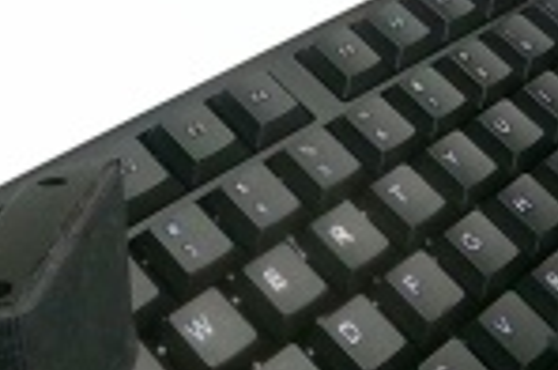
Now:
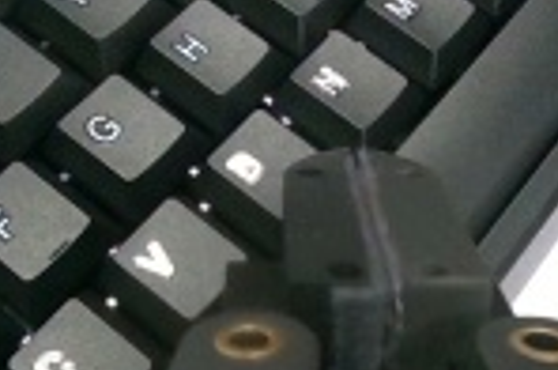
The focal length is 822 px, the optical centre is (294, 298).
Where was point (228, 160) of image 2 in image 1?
[545, 275]
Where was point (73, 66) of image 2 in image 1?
[451, 201]
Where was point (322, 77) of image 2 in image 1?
out of view
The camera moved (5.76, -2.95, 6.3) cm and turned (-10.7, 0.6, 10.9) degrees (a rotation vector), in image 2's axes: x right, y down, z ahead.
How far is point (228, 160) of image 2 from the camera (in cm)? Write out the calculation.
Match in image 1: (545, 275)
Lens distortion: small
With the camera's turn undone = (545, 275) rotated by (10.7, -0.6, -10.9) degrees = (519, 72)
Shift in x = 519 - 228 = 291 px
Pixels from centre = 519 - 294 = 225 px
Depth = (focal length × move right - pixels from centre × move ahead) / shift = (822 × 5.76 - 225 × 6.3) / 291 = (4734.72 - 1417.5) / 291 = 3317.22 / 291 = 11.4 cm
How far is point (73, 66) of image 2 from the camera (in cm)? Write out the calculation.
Match in image 1: (451, 201)
Lens distortion: small
With the camera's turn undone = (451, 201) rotated by (10.7, -0.6, -10.9) degrees = (412, 12)
Shift in x = 412 - 73 = 339 px
Pixels from centre = 412 - 294 = 118 px
Depth = (focal length × move right - pixels from centre × move ahead) / shift = (822 × 5.76 - 118 × 6.3) / 339 = (4734.72 - 743.4) / 339 = 3991.32 / 339 = 11.8 cm
